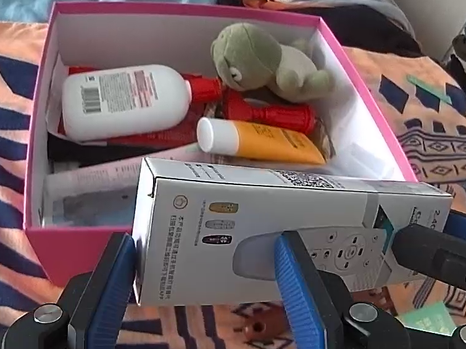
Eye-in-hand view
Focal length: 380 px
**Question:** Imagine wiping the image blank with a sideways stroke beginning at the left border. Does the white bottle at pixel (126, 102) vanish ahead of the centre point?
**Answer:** yes

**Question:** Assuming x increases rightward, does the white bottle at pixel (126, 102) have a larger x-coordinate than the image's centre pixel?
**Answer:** no

